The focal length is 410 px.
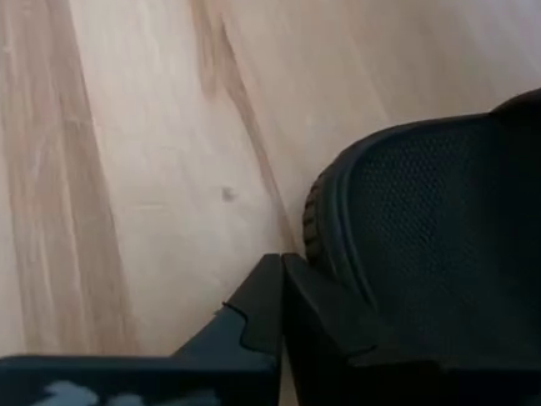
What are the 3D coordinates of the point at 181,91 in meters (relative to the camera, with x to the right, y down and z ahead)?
(-0.025, -0.031, 0.112)

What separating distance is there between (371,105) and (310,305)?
7.8 cm

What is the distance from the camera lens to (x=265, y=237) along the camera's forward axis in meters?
0.106

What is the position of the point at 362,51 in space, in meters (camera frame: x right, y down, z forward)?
(0.030, -0.050, 0.134)

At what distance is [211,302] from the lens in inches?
3.84

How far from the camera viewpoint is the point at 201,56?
0.385ft

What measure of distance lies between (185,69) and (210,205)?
0.041m

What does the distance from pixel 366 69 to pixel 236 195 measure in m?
0.063

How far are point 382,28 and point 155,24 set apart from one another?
7.6 centimetres

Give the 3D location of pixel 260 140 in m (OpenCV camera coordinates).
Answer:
(-0.003, -0.018, 0.115)

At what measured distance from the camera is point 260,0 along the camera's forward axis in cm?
13.0

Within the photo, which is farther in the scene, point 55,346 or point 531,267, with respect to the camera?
point 531,267

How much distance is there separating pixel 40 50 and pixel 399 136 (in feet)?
0.326

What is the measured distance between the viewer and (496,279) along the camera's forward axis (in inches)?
4.29

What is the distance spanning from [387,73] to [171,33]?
0.231 feet

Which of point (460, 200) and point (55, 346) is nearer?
point (55, 346)

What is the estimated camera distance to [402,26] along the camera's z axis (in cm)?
14.2

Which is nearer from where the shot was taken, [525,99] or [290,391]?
[290,391]

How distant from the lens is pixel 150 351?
0.092 meters

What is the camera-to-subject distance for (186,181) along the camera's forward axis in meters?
0.105

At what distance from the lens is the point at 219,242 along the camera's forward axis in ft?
0.336
